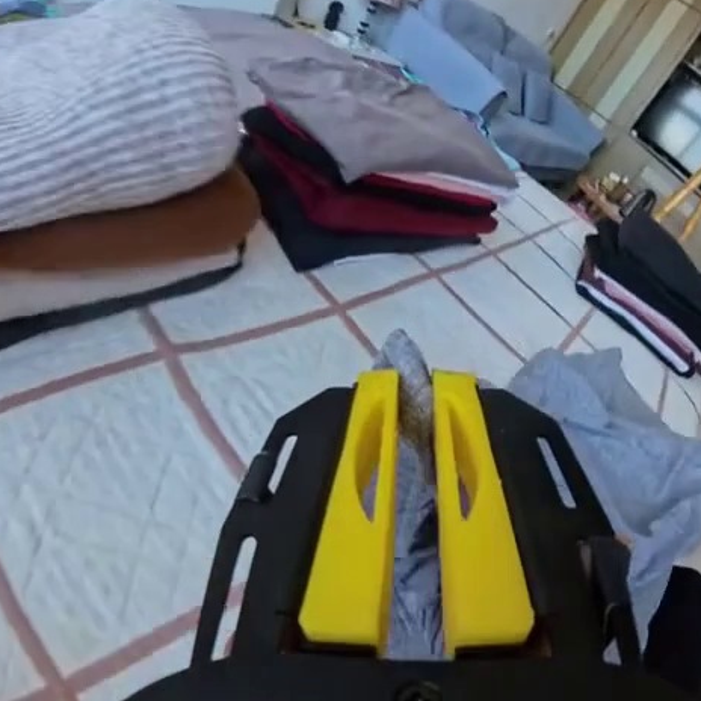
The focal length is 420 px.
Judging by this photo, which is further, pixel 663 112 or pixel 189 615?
pixel 663 112

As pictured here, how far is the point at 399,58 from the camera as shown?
248.9cm

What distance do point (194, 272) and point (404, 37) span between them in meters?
2.89

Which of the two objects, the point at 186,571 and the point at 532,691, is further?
the point at 186,571

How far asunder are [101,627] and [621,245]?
3.843ft

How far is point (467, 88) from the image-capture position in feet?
7.32

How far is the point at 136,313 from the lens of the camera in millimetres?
485

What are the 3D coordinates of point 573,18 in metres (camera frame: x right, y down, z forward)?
(2.373, -3.832, 3.516)

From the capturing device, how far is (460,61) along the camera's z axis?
7.384ft

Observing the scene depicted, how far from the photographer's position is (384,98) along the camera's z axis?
69.0 cm

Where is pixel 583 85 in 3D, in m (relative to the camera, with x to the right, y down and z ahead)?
(2.530, -3.063, 3.793)

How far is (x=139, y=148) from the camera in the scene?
13.20 inches

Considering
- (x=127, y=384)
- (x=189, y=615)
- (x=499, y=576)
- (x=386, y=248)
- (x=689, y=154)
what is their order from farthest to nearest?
1. (x=689, y=154)
2. (x=386, y=248)
3. (x=127, y=384)
4. (x=189, y=615)
5. (x=499, y=576)

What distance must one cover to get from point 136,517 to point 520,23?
483.1 cm

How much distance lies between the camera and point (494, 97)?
2.13m

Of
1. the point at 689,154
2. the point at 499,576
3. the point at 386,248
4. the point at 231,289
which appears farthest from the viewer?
the point at 689,154

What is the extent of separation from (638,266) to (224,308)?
0.94 meters

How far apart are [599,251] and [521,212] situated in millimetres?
292

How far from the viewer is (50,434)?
14.01 inches

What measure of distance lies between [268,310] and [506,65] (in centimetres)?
363.4

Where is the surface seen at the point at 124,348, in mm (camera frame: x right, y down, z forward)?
(-257, -5, 448)

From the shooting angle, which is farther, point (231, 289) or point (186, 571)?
point (231, 289)

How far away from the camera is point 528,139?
2.79 m
